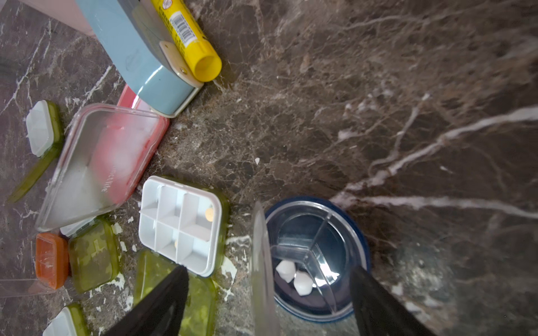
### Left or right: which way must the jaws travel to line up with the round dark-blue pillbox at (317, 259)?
right

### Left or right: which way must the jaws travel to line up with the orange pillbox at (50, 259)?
left

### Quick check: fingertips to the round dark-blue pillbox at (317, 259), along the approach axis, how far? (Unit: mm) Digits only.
23

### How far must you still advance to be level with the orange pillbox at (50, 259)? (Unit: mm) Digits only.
127

